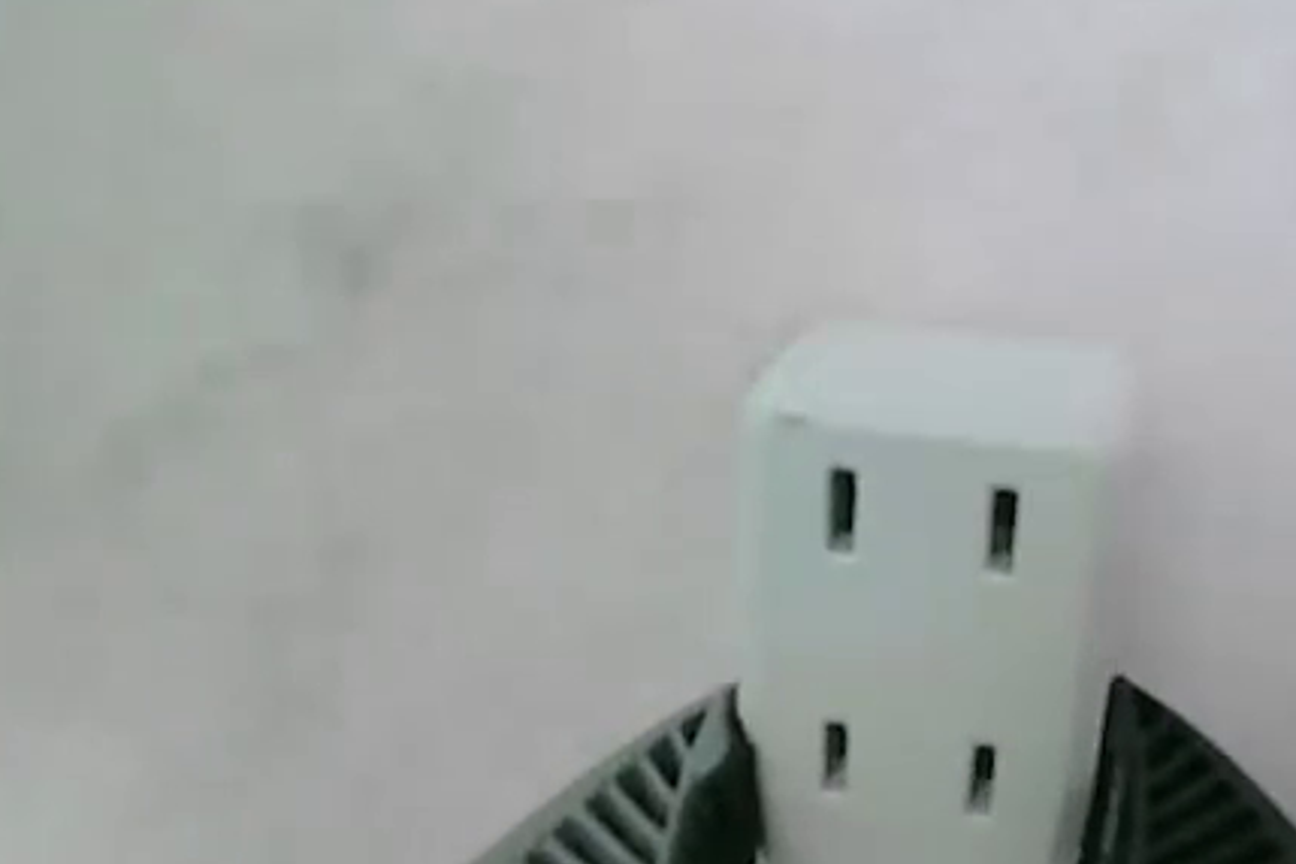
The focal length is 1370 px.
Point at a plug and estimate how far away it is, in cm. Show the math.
Position in the image: (925, 472)
Endpoints: (747, 631), (1099, 656)
Span in the image = √((1099 - 747)² + (656 - 631)²) = 353 px
Real span ≈ 2.9 cm
Depth = focal length · real span / span in the image = 1370 · 2.9 / 353 = 11.3 cm
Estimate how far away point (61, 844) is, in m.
0.14
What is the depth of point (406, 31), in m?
0.11
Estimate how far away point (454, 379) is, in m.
0.12
